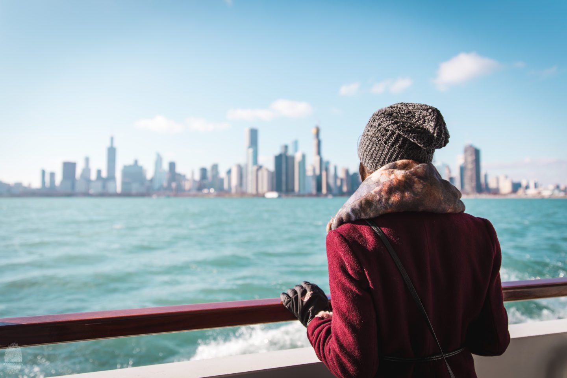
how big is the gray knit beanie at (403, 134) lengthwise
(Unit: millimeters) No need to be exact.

226

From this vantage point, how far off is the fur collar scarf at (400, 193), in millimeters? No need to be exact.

1031

